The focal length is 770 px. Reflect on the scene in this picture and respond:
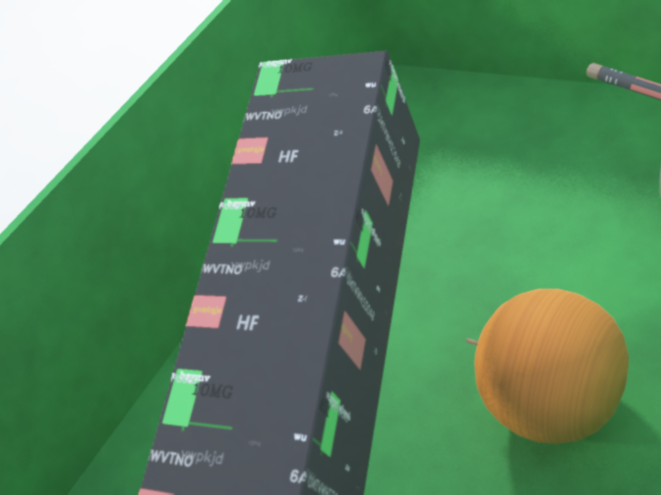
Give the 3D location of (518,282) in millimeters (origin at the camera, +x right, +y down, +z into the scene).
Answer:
(123, 23, 512)

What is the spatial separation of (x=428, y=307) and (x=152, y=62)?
1.610 feet

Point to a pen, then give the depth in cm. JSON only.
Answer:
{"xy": [652, 89], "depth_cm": 47.8}

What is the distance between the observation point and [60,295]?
1.504ft

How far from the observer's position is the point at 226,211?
33.2 cm

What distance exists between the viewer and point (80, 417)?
1.618 feet

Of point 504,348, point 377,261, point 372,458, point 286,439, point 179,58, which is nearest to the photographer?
point 286,439

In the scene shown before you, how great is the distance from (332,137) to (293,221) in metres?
0.042

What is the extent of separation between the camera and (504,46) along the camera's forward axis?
0.636 meters

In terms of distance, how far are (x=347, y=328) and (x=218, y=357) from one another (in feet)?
0.169

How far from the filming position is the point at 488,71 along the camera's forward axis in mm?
664

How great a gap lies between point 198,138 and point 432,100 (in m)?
0.227

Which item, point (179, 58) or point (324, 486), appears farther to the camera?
point (179, 58)

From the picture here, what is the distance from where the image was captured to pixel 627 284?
489 mm

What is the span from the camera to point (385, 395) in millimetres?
483

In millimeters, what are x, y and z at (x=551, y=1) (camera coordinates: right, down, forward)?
(164, -183, 583)

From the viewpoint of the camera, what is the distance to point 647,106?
0.586 m

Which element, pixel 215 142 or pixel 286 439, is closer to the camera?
pixel 286 439
